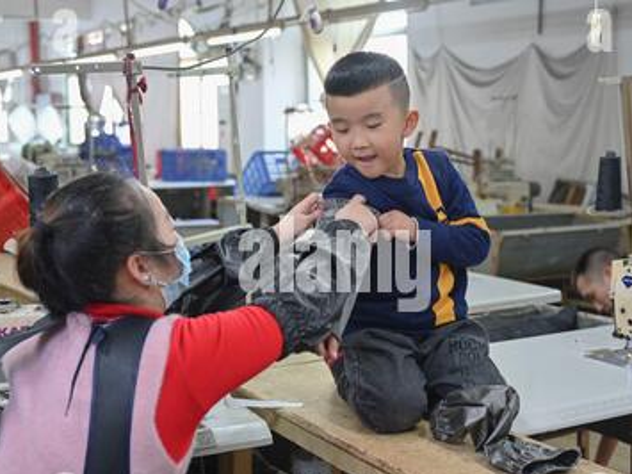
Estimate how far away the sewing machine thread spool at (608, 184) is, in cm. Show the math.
Endpoints: (608, 150), (608, 211)
True size ≈ 23.8 cm
Size in the image = 211 - 150 = 61 px
Focal length ≈ 930 px
Depth = focal length × true size / size in the image = 930 × 23.8 / 61 = 362.9 cm
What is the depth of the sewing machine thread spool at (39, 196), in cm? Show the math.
Endpoints: (57, 175), (30, 215)
True size ≈ 17.0 cm
Size in the image = √((57 - 30)² + (215 - 175)²) = 48 px
Depth = focal length × true size / size in the image = 930 × 17.0 / 48 = 329.4 cm
